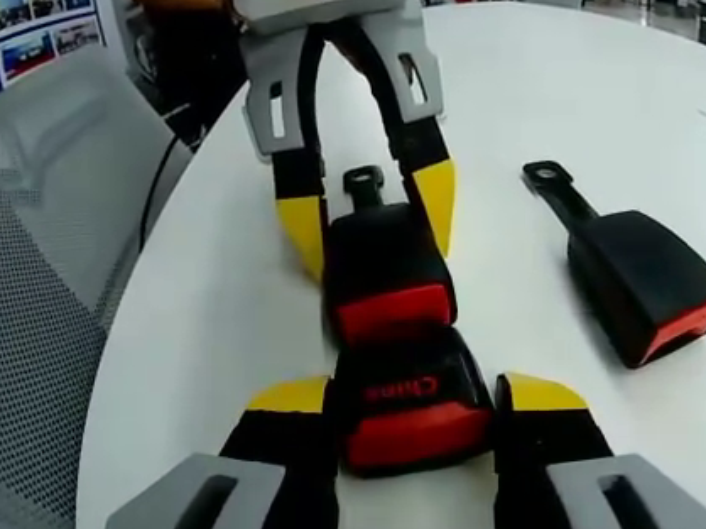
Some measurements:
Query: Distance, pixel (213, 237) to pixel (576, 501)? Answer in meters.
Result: A straight line from pixel (213, 237) to pixel (576, 501) would be 0.252 m long.
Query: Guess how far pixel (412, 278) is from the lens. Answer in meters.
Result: From the viewpoint of this photo, pixel (412, 278) is 0.135 m away.
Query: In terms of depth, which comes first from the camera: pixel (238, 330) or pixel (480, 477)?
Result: Comparing pixel (238, 330) with pixel (480, 477), the nearer to the camera is pixel (480, 477).
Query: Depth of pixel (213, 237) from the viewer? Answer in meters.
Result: Pixel (213, 237) lies at roughly 0.245 m from the camera.
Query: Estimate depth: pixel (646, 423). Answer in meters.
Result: The z-distance from the camera to pixel (646, 423) is 0.089 m.
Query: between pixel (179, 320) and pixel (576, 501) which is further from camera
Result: Of pixel (179, 320) and pixel (576, 501), the more remote from the camera is pixel (179, 320).
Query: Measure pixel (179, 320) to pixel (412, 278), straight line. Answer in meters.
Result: The Euclidean distance from pixel (179, 320) to pixel (412, 278) measures 0.140 m.
